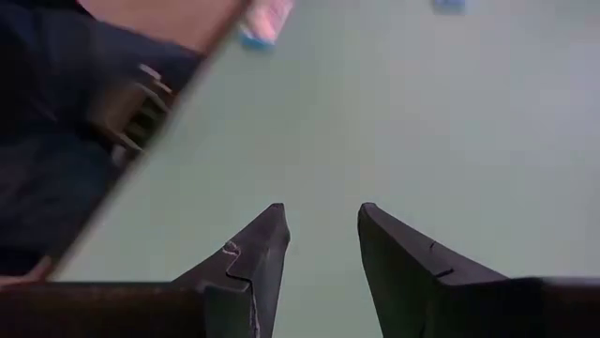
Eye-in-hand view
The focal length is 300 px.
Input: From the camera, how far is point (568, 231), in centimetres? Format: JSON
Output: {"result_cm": 22.7}
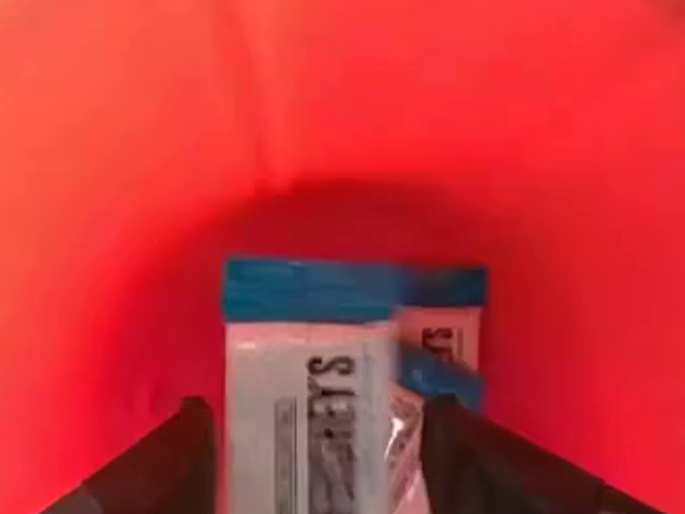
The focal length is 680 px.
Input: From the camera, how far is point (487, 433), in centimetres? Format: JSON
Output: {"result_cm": 9.2}
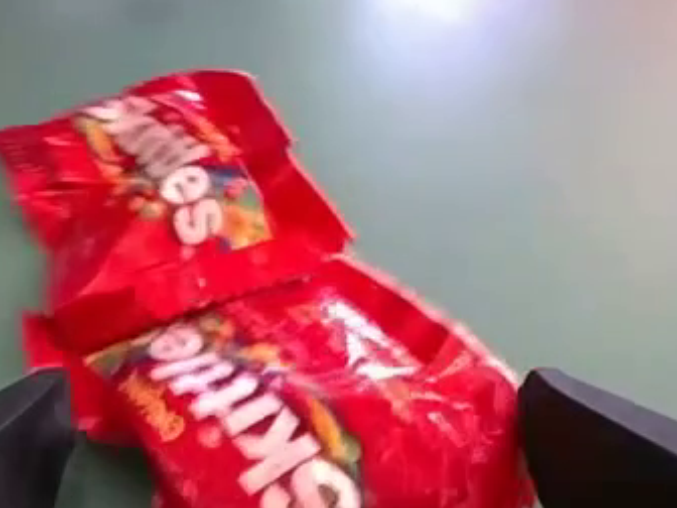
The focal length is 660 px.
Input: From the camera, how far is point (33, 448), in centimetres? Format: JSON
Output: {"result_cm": 8.3}
